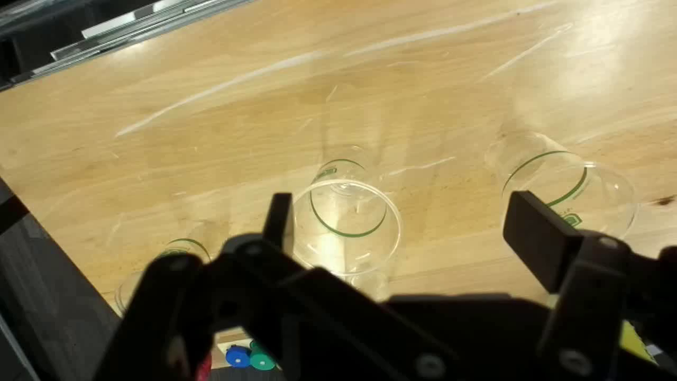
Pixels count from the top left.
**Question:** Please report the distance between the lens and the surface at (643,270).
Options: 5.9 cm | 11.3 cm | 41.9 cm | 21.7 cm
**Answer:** 11.3 cm

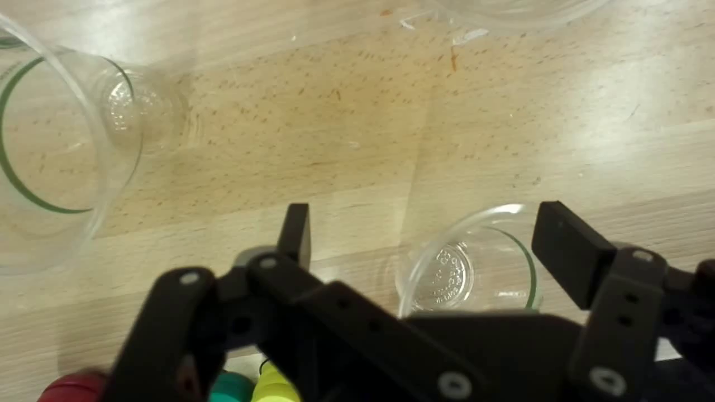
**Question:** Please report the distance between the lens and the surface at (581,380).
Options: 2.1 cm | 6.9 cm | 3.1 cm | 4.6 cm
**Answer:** 6.9 cm

